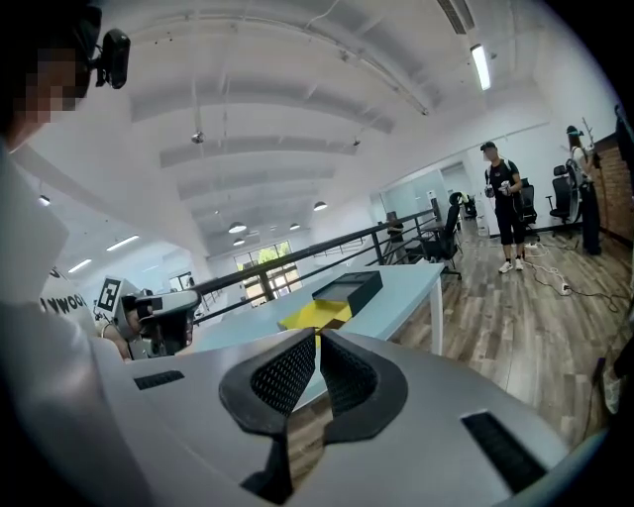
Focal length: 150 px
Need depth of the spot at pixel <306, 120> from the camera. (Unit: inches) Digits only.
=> 101.9
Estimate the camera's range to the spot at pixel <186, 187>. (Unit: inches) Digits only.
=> 121.2
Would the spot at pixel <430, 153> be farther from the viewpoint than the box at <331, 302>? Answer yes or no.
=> yes
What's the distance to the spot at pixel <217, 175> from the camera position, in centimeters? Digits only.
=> 330.4
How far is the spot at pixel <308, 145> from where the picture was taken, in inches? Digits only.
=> 138.7
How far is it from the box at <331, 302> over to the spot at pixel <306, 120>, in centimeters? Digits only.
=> 373.1
